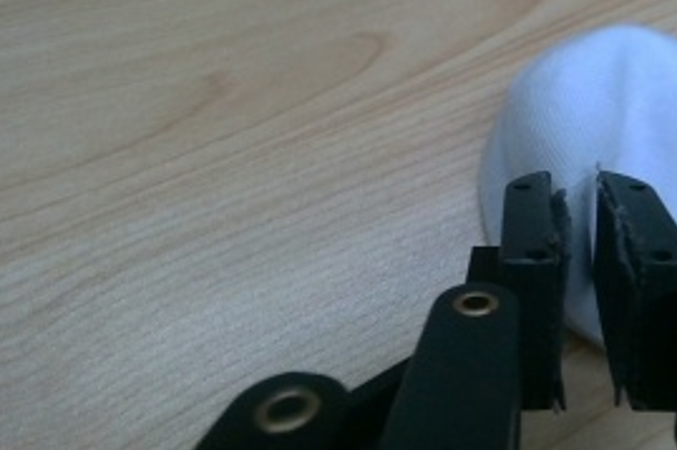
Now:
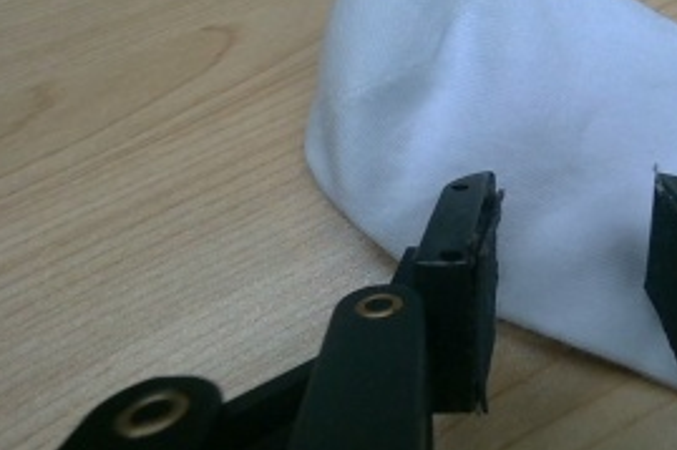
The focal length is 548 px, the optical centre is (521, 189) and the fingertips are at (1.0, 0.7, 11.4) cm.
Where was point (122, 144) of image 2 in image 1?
[287, 133]
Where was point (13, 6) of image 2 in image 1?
[189, 1]
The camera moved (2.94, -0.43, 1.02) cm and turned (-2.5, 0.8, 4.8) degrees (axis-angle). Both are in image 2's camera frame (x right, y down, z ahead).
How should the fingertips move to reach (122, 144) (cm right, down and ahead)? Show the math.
Same point in image 1: (287, 133)
Lens distortion: small
With the camera's turn undone = (287, 133) rotated by (2.5, -0.8, -4.8) degrees = (272, 129)
Parallax in x = 272 - 122 = 150 px
Pixels from centre = 272 - 521 = -249 px
Depth = (focal length × move right - pixels from centre × move ahead) / parallax = (548 × 2.94 - (-249) × 1.02) / 150 = (1611.12 - (-253.98)) / 150 = 1865.1 / 150 = 12.4 cm
Right of the camera = (x - centre x) × depth / focal length = (122 - 521) × 12.4 / 548 = -9.0 cm
Down from the camera = (y - centre y) × depth / focal length = (144 - 189) × 12.4 / 548 = -1.0 cm
From the fingertips = (right, down, depth) - fingertips = (-9.0, -1.0, 12.4) - (1.0, 0.7, 11.4) = (-10.0, -1.7, 1.0) cm
Is that point where the fingertips would close? no
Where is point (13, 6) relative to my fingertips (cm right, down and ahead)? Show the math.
Same point in image 1: (189, 1)
Lens distortion: small
With the camera's turn undone = (189, 1) rotated by (2.5, -0.8, -4.8) degrees = (157, 2)
Parallax in x = 157 - 13 = 144 px
Pixels from centre = 157 - 521 = -364 px
Depth = (focal length × move right - pixels from centre × move ahead) / parallax = (548 × 2.94 - (-364) × 1.02) / 144 = (1611.12 - (-371.28)) / 144 = 1982.4 / 144 = 13.8 cm
Right of the camera = (x - centre x) × depth / focal length = (13 - 521) × 13.8 / 548 = -12.8 cm
Down from the camera = (y - centre y) × depth / focal length = (6 - 189) × 13.8 / 548 = -4.6 cm
From the fingertips = (right, down, depth) - fingertips = (-12.8, -4.6, 13.8) - (1.0, 0.7, 11.4) = (-13.8, -5.3, 2.4) cm
Is that point where the fingertips would close? no
